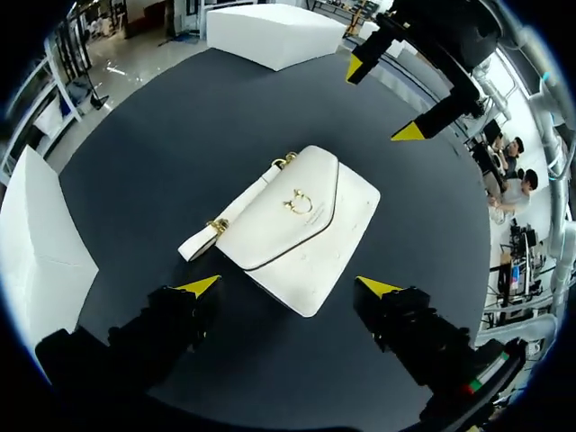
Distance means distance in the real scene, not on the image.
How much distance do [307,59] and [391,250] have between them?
589 mm

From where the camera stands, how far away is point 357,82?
0.19 metres

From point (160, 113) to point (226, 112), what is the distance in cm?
14.8

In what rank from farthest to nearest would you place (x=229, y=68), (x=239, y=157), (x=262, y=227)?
(x=229, y=68)
(x=239, y=157)
(x=262, y=227)

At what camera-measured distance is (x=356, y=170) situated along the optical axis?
344mm

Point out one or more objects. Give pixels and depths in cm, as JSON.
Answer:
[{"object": "small gold emblem", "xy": [299, 202], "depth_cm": 22.9}, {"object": "white bag", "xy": [269, 244], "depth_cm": 20.4}]

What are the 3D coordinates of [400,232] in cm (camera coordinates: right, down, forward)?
(21.9, 3.5, 32.2)

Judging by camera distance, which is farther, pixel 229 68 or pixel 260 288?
pixel 229 68

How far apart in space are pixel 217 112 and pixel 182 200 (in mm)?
195

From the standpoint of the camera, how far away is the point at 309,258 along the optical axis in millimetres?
211

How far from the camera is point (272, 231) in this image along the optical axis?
0.21 meters

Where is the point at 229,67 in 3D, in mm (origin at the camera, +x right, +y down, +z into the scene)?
(-159, -400, 384)

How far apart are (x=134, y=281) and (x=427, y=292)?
0.52 metres

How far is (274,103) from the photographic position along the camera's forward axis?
1.175 feet

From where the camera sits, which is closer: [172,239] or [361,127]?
[172,239]

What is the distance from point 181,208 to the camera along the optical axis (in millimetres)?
247

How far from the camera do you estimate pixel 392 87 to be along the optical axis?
22.58 inches

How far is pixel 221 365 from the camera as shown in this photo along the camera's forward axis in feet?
0.61
